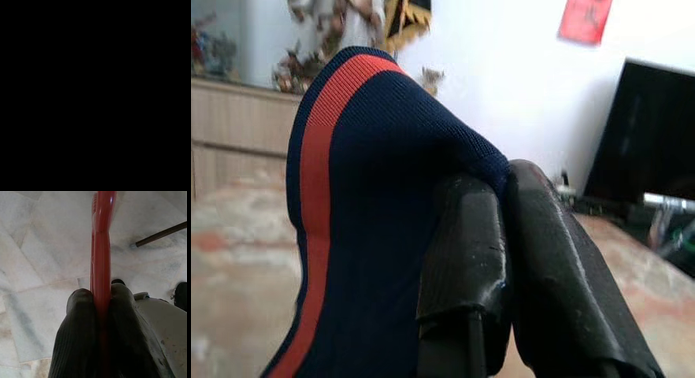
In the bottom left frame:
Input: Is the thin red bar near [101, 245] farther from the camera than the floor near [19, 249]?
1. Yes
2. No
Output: 2
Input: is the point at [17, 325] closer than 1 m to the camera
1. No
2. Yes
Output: 2
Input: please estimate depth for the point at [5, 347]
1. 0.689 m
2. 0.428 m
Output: 1
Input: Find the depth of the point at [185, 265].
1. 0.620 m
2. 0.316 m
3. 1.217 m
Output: 1
